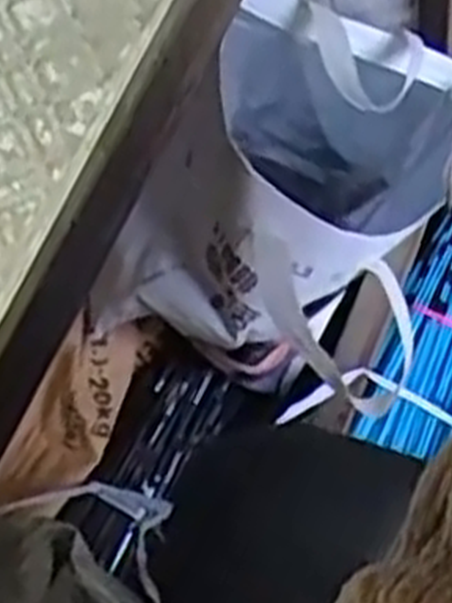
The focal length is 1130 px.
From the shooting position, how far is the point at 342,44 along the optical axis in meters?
0.933

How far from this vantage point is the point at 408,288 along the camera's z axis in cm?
113.3

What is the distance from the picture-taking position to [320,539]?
19.43 inches

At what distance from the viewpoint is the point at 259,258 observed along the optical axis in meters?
0.799

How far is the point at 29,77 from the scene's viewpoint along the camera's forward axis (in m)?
0.367

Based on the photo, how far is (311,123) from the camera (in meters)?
1.031

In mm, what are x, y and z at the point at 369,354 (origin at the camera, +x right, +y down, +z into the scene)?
(138, 50, 1076)

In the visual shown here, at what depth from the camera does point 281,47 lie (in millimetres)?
962

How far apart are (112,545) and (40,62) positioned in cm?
74.7

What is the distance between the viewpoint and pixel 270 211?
79.4 cm

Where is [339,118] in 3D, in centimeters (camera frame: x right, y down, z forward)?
(10.4, -16.7, 102.0)

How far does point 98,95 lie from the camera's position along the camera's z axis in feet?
1.180

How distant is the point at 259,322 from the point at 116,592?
0.951 ft

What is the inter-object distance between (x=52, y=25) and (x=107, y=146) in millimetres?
50

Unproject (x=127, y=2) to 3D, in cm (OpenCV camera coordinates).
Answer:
(-3.3, -10.1, 37.9)

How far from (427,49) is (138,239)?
30.3 cm
